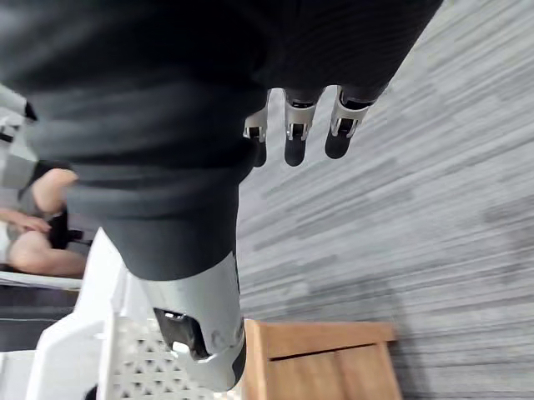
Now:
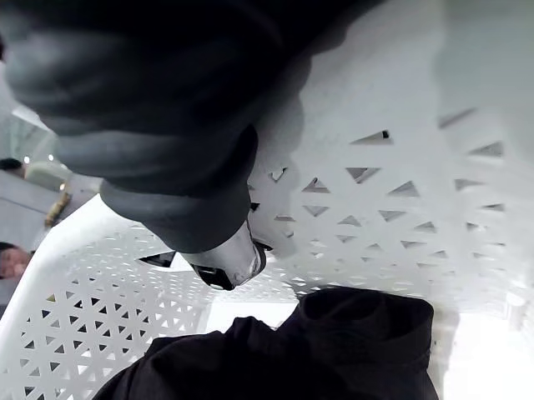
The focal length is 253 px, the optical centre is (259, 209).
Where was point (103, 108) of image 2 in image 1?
on the gripper
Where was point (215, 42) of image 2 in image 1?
on the gripper
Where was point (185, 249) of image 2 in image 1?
on the gripper
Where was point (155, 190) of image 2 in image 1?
on the gripper
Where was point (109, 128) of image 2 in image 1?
on the gripper
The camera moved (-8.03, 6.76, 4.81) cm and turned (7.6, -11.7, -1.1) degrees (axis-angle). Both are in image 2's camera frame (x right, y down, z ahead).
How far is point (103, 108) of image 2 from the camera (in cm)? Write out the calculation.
Match in image 1: it moves with the camera, so can't triangulate
Depth ≈ 4.5 cm
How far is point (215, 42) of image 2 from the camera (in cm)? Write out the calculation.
Match in image 1: it moves with the camera, so can't triangulate
Depth ≈ 4.3 cm
